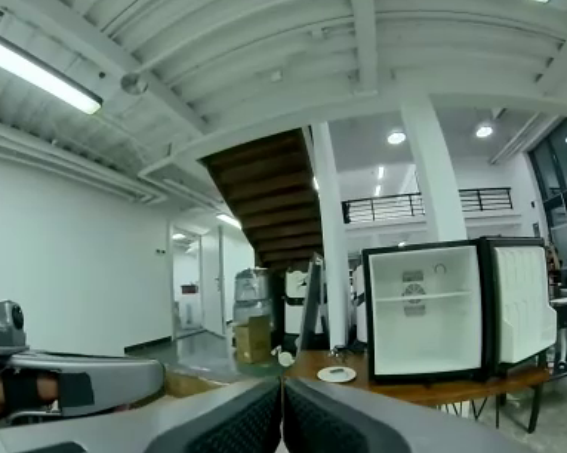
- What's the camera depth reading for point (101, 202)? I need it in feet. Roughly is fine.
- 12 feet.
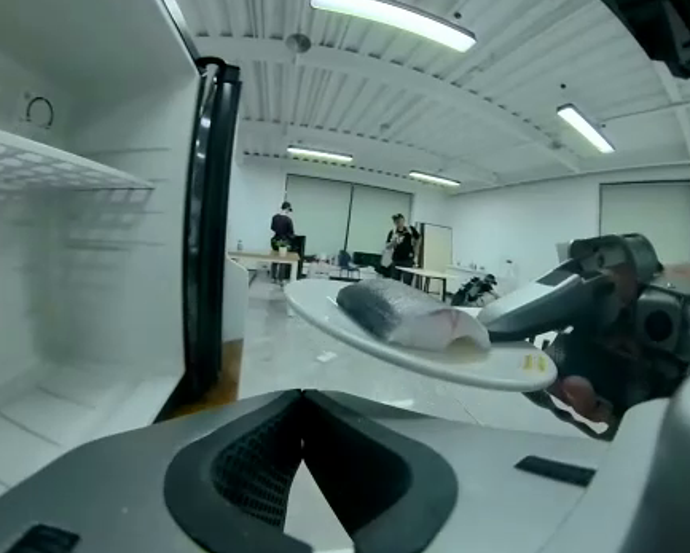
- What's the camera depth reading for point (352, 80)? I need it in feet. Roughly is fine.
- 11 feet.
